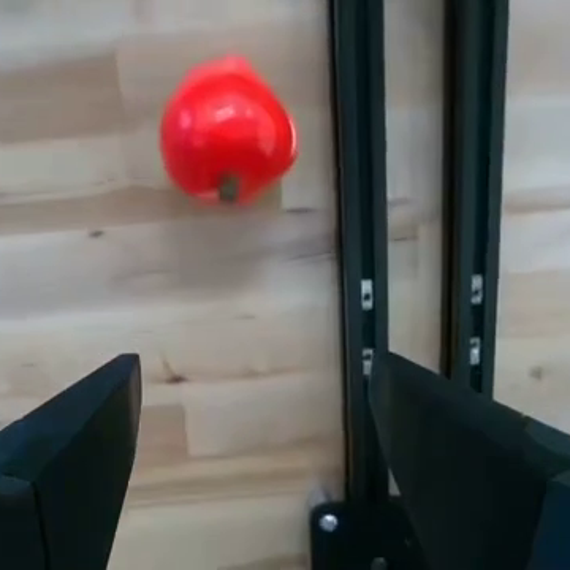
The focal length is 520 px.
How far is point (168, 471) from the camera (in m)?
0.296
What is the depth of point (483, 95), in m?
0.239
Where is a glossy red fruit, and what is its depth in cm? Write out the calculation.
Pixel: (227, 133)
Edge pixels: (171, 178), (273, 92)
Apparent size = √((273 - 171)² + (178 - 92)²) = 133 px
True size ≈ 5.7 cm
Distance from the camera = focal length · true size / apparent size = 520 · 5.7 / 133 = 22.3 cm
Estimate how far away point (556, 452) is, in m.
0.063
